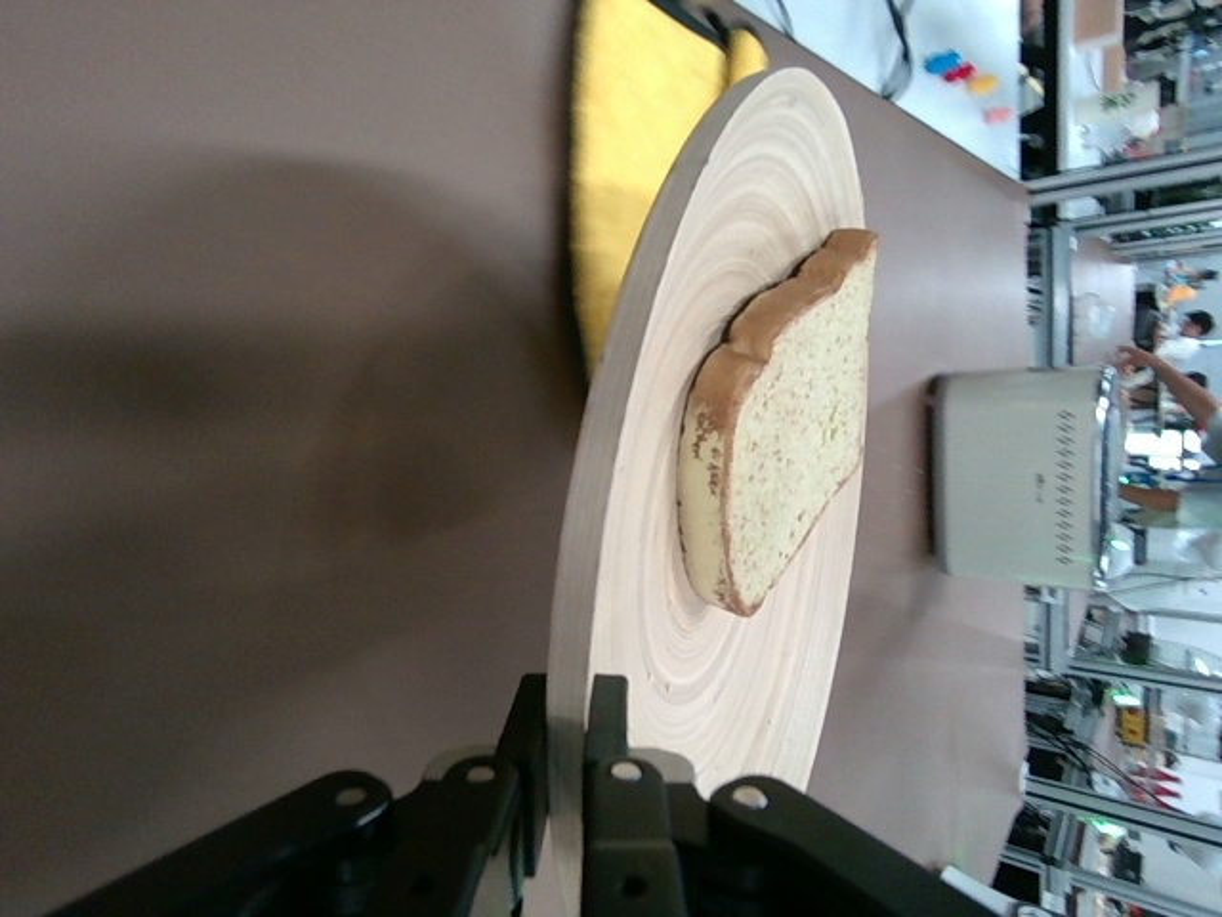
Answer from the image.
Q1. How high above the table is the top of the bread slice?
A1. It reaches 5.7 in.

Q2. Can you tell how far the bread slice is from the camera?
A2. About 9.7 in from the camera.

